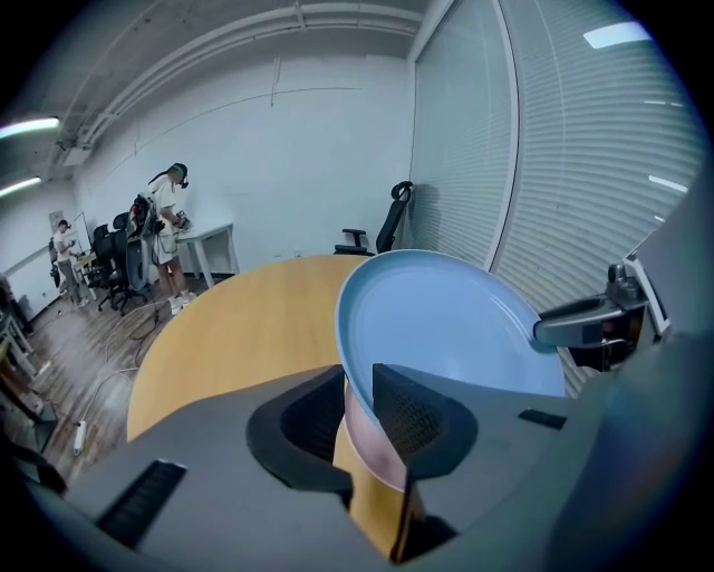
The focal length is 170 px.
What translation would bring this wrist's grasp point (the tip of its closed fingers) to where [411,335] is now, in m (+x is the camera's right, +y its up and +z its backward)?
(0.041, 0.007, -0.033)

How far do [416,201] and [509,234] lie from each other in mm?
987

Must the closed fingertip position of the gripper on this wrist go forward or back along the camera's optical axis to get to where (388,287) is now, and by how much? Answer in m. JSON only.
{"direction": "forward", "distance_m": 0.052}

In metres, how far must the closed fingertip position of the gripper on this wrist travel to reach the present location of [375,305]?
0.054

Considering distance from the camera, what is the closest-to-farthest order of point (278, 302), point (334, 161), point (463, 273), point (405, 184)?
point (463, 273)
point (278, 302)
point (405, 184)
point (334, 161)

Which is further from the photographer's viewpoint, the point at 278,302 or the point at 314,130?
the point at 314,130

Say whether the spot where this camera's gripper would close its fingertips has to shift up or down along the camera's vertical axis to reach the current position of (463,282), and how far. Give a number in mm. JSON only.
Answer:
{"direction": "up", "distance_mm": 56}

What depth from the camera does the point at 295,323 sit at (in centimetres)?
37.9

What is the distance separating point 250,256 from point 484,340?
7.472 feet

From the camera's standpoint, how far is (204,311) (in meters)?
0.378

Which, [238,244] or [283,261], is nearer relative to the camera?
[283,261]

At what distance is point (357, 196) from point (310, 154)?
643 millimetres

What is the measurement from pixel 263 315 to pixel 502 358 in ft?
1.519

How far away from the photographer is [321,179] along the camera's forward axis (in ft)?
5.067

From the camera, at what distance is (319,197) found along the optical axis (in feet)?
5.343

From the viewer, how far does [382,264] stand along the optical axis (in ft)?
0.559

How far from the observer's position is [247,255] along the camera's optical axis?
1859 mm

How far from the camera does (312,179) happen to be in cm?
154.1

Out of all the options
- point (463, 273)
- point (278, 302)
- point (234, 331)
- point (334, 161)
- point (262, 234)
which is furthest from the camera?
point (262, 234)

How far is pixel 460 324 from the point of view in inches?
5.99

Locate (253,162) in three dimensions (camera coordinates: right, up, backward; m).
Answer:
(-1.084, 1.291, -1.400)

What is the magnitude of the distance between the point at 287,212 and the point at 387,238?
114.3 cm

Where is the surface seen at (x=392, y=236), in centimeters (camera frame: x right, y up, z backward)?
(28.8, 38.3, -130.3)

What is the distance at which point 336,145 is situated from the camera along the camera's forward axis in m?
1.383

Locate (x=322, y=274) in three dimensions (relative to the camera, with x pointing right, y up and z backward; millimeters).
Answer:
(-123, 37, -620)

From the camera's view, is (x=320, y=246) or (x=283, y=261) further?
(x=320, y=246)

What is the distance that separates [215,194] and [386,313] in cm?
237.8
